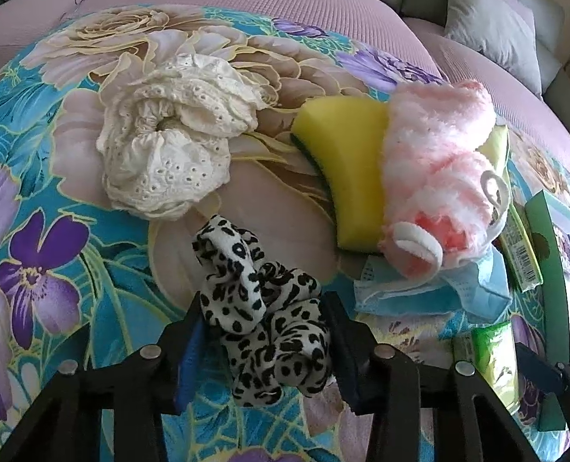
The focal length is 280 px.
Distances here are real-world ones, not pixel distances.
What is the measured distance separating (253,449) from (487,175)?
15.0 centimetres

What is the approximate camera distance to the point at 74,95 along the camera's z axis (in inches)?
5.98

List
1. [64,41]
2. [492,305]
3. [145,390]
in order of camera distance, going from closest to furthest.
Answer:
[145,390] → [492,305] → [64,41]

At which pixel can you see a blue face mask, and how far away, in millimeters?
(435,287), 100 millimeters

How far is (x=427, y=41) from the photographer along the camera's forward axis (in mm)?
523

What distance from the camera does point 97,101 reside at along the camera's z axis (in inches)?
6.12

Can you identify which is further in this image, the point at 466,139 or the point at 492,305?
the point at 466,139

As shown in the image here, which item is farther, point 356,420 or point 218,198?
point 218,198

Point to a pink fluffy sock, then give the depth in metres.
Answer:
(435, 177), 0.100 metres

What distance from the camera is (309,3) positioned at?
359 millimetres

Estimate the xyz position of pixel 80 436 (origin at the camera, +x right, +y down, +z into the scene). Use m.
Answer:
(-0.049, 0.052, 0.042)

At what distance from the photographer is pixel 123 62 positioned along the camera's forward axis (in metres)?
0.181

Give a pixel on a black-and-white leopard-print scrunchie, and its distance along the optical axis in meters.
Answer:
[265,319], 0.099 meters

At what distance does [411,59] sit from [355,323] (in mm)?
422

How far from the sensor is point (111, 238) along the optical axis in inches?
4.84

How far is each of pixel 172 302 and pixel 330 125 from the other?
12.3 centimetres

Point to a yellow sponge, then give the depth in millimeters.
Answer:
[348,167], 139 millimeters

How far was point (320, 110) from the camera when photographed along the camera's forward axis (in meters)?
0.152

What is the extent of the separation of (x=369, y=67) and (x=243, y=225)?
0.243 metres

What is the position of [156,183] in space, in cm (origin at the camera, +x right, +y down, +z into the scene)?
(-5.5, -2.1, 11.2)

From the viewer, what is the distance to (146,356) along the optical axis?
0.071 m

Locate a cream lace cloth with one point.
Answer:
(172, 131)
